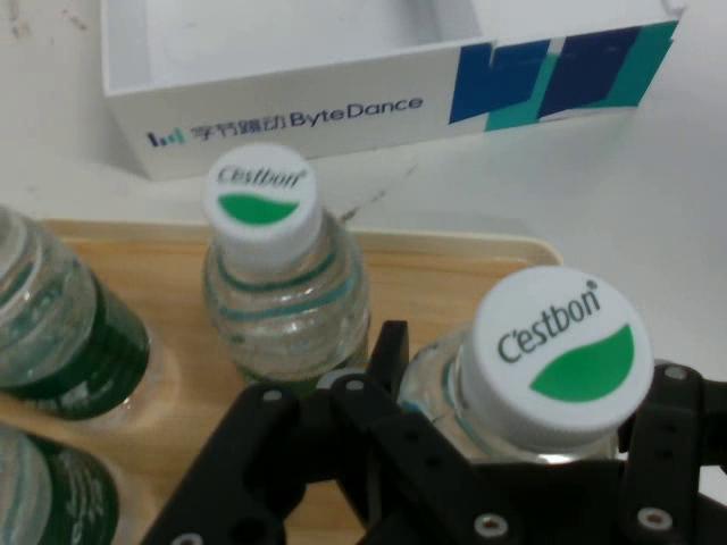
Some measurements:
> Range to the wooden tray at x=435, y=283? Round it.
38 cm
